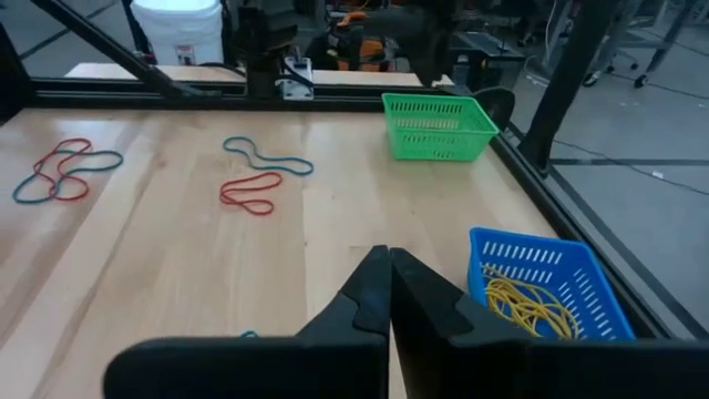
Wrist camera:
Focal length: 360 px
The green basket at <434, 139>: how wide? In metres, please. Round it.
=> 0.15 m
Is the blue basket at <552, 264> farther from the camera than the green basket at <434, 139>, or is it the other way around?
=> the green basket
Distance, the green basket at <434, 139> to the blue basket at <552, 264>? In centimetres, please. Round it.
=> 22 cm
